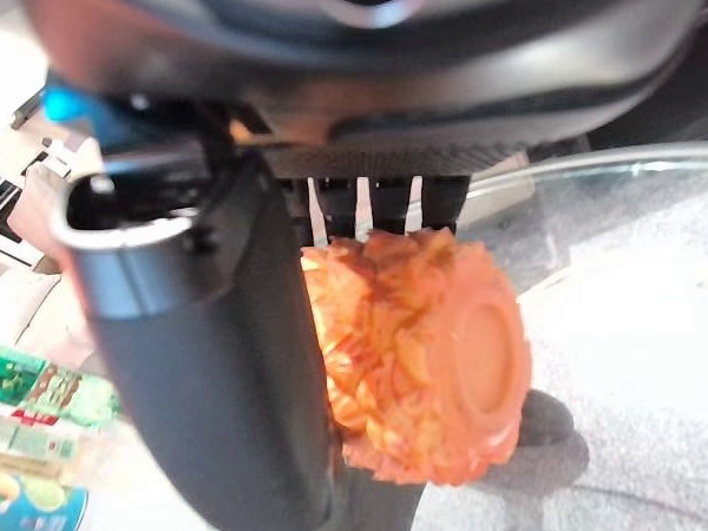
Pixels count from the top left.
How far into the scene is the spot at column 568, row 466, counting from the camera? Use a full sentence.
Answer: Measured from the camera, the spot at column 568, row 466 is 14.7 cm away.
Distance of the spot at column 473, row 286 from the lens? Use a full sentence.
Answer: From the viewpoint of this photo, the spot at column 473, row 286 is 10.9 cm away.
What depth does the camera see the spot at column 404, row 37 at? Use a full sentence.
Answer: The spot at column 404, row 37 is at a depth of 4.2 cm.
